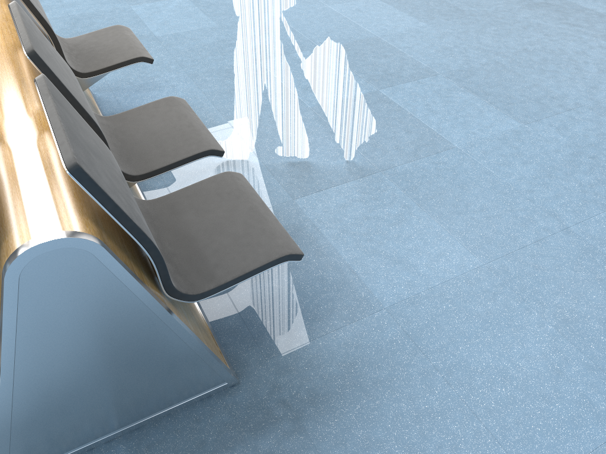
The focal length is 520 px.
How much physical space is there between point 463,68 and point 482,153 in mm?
1051

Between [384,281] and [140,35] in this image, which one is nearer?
[384,281]

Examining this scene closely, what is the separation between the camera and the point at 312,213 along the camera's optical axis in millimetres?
2374

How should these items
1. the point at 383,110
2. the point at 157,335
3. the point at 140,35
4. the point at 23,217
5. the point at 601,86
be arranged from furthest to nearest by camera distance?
the point at 140,35
the point at 601,86
the point at 383,110
the point at 157,335
the point at 23,217

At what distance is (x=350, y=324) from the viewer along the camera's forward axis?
6.25ft

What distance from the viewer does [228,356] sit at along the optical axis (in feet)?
5.89

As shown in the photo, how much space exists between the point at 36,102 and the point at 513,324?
175 cm

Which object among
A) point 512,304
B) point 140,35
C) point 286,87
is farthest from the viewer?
point 140,35

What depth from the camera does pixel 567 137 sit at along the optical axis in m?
2.89

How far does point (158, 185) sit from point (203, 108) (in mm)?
765

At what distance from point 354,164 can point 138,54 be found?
1228 mm

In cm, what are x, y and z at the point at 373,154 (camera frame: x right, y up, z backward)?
(37, 38, -274)

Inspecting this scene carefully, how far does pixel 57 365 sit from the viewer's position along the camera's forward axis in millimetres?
1291

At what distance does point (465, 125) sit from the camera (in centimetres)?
298

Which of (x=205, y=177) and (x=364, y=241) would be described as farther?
(x=205, y=177)

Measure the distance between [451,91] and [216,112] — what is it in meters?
1.46

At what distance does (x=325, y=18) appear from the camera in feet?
13.8

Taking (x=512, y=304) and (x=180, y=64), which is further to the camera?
(x=180, y=64)

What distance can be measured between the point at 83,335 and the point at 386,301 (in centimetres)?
111

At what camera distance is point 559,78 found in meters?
3.44

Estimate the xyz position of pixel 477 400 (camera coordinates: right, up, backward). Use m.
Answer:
(0.56, -0.56, -1.68)

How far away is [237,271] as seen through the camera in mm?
1554

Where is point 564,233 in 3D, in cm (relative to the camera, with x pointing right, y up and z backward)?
(114, -3, -229)
